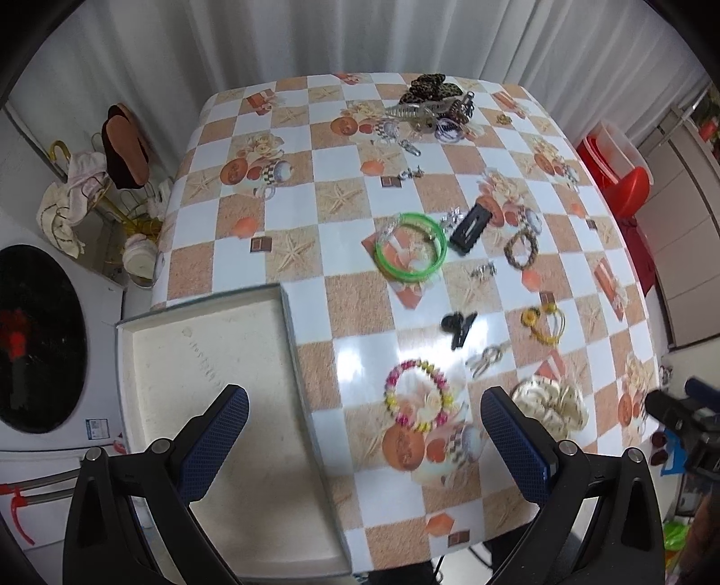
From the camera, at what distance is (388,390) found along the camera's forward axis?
0.846ft

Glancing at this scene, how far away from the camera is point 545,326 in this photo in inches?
11.21

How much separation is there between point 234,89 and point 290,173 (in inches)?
12.75

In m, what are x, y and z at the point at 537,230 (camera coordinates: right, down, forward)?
(0.245, -0.108, 0.323)

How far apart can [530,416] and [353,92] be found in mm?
562

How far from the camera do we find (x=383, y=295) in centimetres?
28.5

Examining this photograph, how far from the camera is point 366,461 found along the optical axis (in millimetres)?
237

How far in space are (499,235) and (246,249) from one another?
308 mm

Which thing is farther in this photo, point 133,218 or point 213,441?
point 133,218

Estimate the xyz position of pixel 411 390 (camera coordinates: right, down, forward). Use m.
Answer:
(0.046, 0.081, 0.259)

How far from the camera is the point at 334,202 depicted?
31.4cm

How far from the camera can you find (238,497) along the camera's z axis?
0.21 metres

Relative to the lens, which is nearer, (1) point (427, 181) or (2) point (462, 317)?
(2) point (462, 317)

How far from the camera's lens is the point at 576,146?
84.3 centimetres

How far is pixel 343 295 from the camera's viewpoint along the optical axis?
282 millimetres

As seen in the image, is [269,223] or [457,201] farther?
[457,201]

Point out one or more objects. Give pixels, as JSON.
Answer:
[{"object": "beaded bracelet", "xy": [418, 395]}, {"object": "empty cream tray", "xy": [202, 405]}, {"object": "green bangle", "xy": [410, 247]}, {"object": "washing machine", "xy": [40, 337]}]

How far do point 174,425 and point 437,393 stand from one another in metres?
0.28
